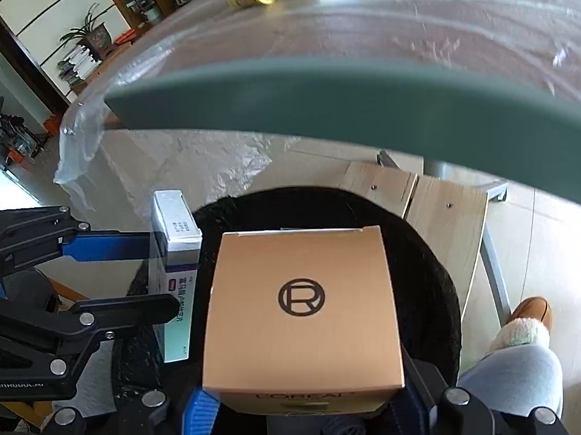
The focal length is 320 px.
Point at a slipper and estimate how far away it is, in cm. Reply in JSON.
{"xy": [529, 321], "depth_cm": 54.9}
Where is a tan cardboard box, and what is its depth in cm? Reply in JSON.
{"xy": [303, 317], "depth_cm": 9.9}
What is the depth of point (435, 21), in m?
0.135
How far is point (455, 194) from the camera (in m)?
0.467
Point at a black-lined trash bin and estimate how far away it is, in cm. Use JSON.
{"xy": [429, 275], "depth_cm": 17.3}
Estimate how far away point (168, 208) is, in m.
0.148
